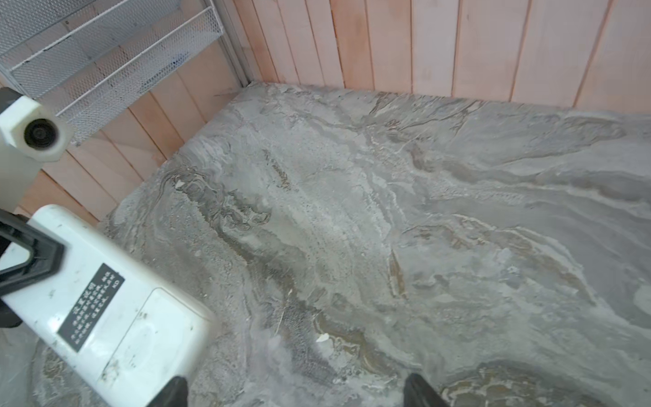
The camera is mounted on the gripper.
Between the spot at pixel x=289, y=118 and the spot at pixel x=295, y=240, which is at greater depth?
The spot at pixel x=289, y=118.

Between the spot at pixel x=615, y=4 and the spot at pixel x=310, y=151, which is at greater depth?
The spot at pixel x=310, y=151.

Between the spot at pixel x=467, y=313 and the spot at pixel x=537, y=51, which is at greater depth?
The spot at pixel x=537, y=51.

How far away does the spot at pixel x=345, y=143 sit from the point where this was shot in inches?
18.7 inches.

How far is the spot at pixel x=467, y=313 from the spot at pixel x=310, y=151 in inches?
12.0 inches.

